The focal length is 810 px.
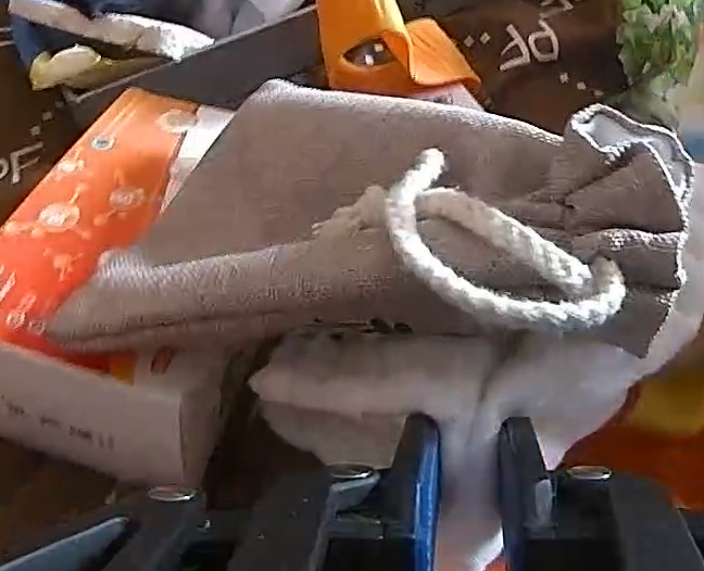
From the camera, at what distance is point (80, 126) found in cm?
32.2

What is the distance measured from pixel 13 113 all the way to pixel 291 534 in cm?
32.2

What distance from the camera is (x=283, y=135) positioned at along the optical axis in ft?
0.556

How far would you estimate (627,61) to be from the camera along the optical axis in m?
0.341

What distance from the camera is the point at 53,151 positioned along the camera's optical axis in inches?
13.36

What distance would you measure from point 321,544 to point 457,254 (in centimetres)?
6.2

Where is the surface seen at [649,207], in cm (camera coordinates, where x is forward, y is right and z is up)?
(13.8, 5.3, 1.4)

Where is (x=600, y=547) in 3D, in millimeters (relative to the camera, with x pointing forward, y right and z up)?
(90, 29, -31)

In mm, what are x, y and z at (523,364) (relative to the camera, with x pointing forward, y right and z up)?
(139, 29, -14)

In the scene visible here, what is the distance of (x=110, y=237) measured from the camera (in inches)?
8.84

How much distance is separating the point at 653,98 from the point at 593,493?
235mm

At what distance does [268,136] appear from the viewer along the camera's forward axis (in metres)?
0.171

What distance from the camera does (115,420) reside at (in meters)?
0.198

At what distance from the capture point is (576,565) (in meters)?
0.092

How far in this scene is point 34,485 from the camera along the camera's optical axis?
0.679 feet

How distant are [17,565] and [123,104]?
22.3 centimetres

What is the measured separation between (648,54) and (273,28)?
160 millimetres
